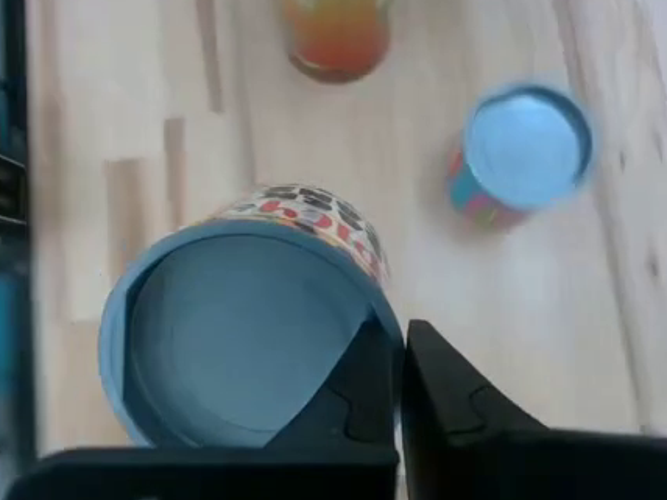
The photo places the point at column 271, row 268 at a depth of 11.4 cm.
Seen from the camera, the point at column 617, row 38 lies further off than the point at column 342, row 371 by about 28.5 cm.
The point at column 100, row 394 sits 34.9 cm from the camera.
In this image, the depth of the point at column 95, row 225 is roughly 36.9 cm.
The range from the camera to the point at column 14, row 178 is 34.7 cm.
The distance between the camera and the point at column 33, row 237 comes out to 37.1 cm.
